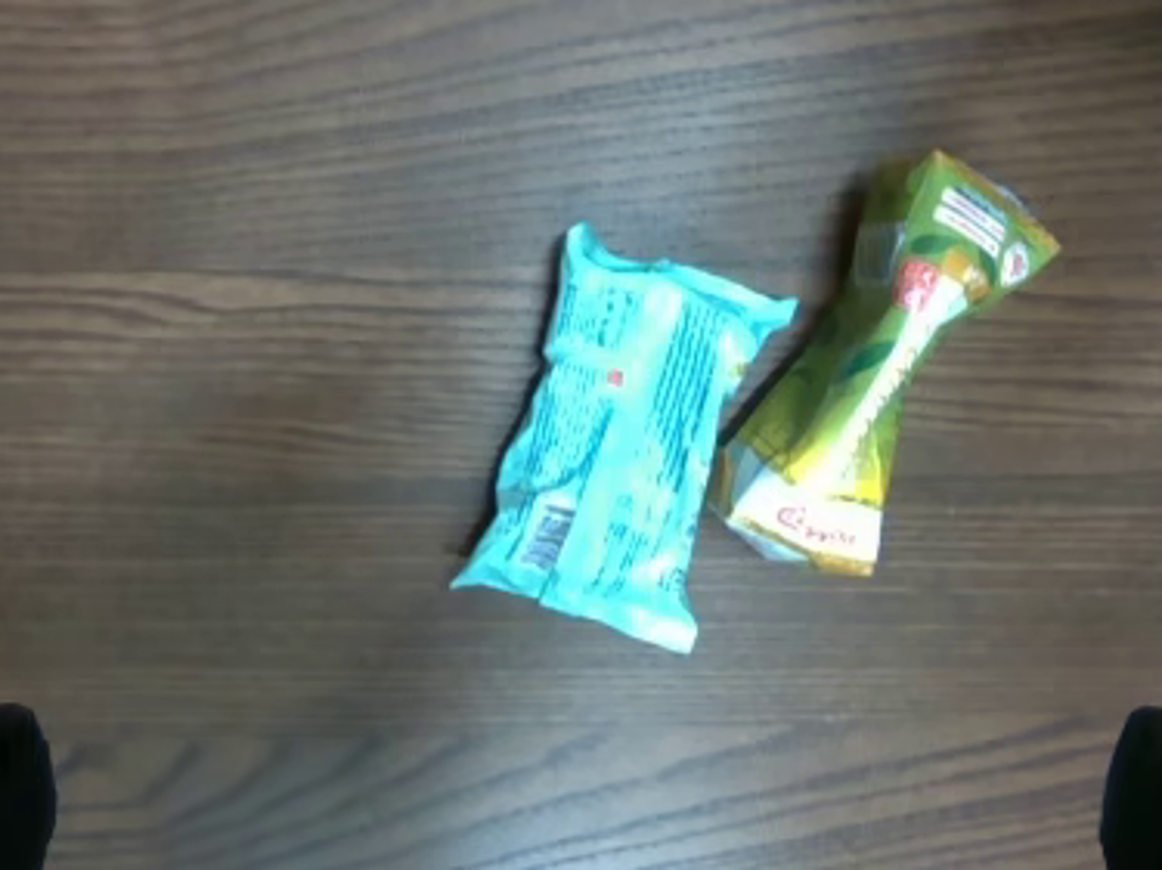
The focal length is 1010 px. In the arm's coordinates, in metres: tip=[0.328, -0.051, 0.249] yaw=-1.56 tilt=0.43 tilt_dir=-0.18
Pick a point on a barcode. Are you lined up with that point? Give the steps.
Barcode: at (546, 543)
Going straight down, the gripper lands at: (494, 485)
Offset right in the image ≈ 0.017 m
Offset up in the image ≈ -0.017 m
Image right, in the arm's axes = (cos(yaw), sin(yaw)) = (cos(-1.56), sin(-1.56)) = (0.011, -1.000)
Image up, in the arm's axes = (-sin(yaw), cos(yaw)) = (1.000, 0.011)
Move = offset right * image right + offset up * image up = 0.017 * (0.011, -1.000) + (-0.017) * (1.000, 0.011) = (-0.017, -0.017) m
Target = tip + move = (0.328, -0.051) + (-0.017, -0.017) = (0.311, -0.068) m
Length of the move = sqrt((-0.017)^2 + (-0.017)^2) = 0.024 m
Lined up (within 0.02 m)? 0.024 >= 0.02, so no
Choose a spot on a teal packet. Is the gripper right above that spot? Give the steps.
Teal packet: at (658, 332)
Going straight down, the gripper lands at: (494, 485)
Offset right in the image ≈ 0.052 m
Offset up in the image ≈ 0.051 m
Image right, in the arm's axes = (cos(yaw), sin(yaw)) = (cos(-1.56), sin(-1.56)) = (0.011, -1.000)
Image up, in the arm's axes = (-sin(yaw), cos(yaw)) = (1.000, 0.011)
Move = offset right * image right + offset up * image up = 0.052 * (0.011, -1.000) + 0.051 * (1.000, 0.011) = (0.052, -0.051) m
Target = tip + move = (0.328, -0.051) + (0.052, -0.051) = (0.380, -0.102) m
Length of the move = sqrt(0.052^2 + (-0.051)^2) = 0.073 m
Lined up (within 0.02 m)? 0.073 >= 0.02, so no
